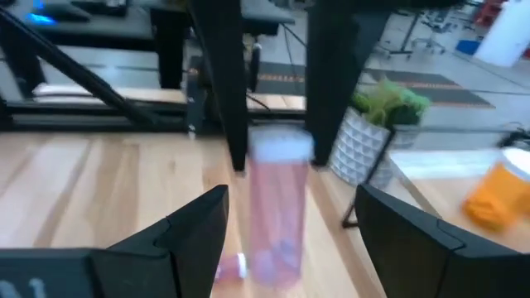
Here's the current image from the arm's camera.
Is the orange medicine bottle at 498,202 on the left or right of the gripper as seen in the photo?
right
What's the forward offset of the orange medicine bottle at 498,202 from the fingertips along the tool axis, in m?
0.105 m.
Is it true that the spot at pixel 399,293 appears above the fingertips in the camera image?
No.
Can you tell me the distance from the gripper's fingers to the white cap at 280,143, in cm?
Distance is 2.6 cm.
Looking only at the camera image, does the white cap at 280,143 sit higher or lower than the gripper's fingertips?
The white cap at 280,143 is higher in the camera image.
